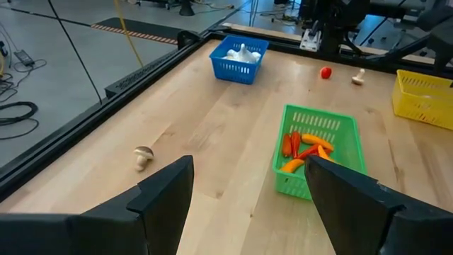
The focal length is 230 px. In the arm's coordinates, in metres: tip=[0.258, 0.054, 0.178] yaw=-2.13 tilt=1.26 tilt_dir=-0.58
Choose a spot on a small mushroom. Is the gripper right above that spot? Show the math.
Small mushroom: pixel (145, 154)
Spot straight below the gripper: below the picture
Gap right in the picture ~ -0.120 m
Gap up in the picture ~ 0.164 m
Picture right, in the arm's axes = (cos(yaw), sin(yaw)) = (cos(-2.13), sin(-2.13)) = (-0.531, -0.848)
Picture up, in the arm's axes = (-sin(yaw), cos(yaw)) = (0.848, -0.531)
Move = gap right * picture right + gap up * picture up = -0.120 * (-0.531, -0.848) + 0.164 * (0.848, -0.531) = (0.203, 0.015) m
New position = tip + move = (0.258, 0.054) + (0.203, 0.015) = (0.461, 0.069) m
Distance to move = sqrt(0.203**2 + 0.015**2) = 0.204 m
Lined up (within 0.02 m)? 0.204 >= 0.02, so no
